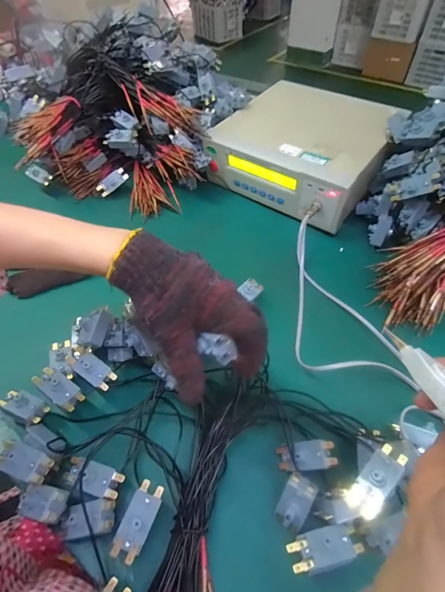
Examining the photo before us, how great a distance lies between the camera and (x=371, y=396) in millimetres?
427

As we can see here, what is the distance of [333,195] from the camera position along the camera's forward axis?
528mm

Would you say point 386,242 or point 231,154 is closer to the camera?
point 386,242

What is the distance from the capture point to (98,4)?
0.802 metres

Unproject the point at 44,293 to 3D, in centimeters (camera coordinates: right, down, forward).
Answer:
(-29.2, -0.4, 52.8)

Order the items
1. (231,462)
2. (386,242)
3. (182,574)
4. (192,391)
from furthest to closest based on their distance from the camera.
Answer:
(386,242), (231,462), (182,574), (192,391)

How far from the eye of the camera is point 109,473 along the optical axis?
1.094ft

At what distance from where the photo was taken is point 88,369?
1.270 feet

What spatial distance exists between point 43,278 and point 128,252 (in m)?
0.361

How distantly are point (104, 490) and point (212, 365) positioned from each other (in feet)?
0.538

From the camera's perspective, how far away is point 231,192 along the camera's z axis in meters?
0.662

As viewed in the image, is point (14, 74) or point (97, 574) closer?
point (97, 574)

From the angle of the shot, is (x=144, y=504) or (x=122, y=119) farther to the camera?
(x=122, y=119)

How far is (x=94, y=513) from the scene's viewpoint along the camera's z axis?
31.0 centimetres

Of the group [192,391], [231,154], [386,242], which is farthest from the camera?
[231,154]

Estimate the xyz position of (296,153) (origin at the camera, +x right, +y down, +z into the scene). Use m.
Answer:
(0.128, -0.248, 0.562)

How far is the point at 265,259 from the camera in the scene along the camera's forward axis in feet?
1.922

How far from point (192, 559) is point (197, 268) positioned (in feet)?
0.881

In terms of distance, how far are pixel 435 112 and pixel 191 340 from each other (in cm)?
56.4

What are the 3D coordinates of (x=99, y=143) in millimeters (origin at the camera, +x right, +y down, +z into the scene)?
(-249, -310, 654)

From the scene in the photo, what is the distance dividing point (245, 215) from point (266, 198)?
5.1 centimetres

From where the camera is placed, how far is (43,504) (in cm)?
30.1

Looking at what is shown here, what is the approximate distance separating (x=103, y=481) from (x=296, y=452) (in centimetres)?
20.0
